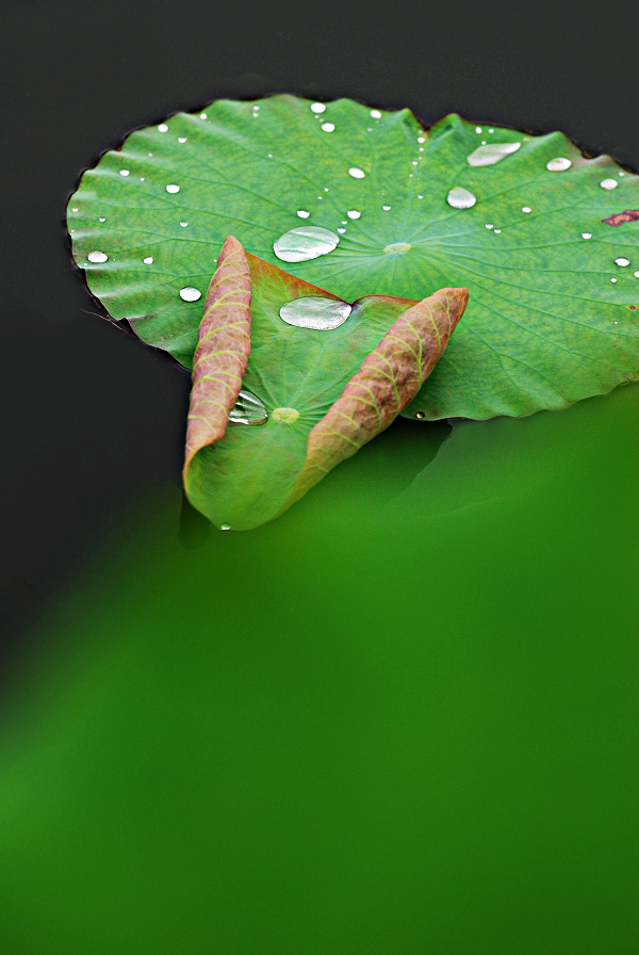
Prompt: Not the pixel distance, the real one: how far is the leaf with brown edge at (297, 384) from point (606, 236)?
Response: It's about 7.2 inches.

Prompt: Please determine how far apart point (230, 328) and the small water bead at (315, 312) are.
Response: Around 2.0 inches, point to point.

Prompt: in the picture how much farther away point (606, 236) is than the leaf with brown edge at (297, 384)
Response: 2.9 inches, approximately.

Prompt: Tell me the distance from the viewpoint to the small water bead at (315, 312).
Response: 20.1 inches.

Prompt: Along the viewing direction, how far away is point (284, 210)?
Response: It's 22.0 inches away.

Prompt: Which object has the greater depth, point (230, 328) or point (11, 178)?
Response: My answer is point (11, 178).

